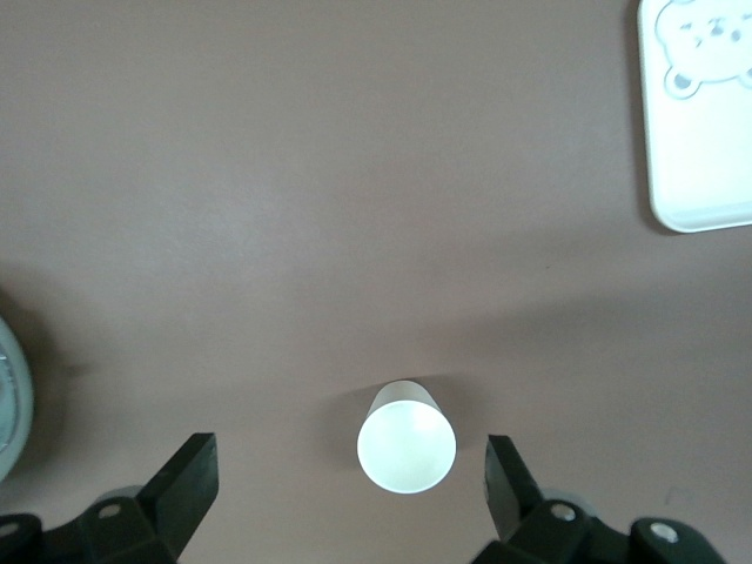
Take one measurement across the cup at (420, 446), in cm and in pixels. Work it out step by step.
Actual size ≈ 7.4 cm
Opposite edges: (365, 418), (452, 462)
Size in pixels = √((452 - 365)² + (462 - 418)²) = 97 px
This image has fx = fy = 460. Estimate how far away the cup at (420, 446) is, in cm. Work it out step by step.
Distance from the camera = focal length × actual size / size in pixels = 460 × 7.4 / 97 = 35.1 cm
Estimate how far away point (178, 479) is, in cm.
12.1
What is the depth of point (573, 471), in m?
0.440
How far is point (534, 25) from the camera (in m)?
0.395
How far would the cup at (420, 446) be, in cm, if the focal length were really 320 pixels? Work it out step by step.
Distance from the camera = focal length × actual size / size in pixels = 320 × 7.4 / 97 = 24.4 cm
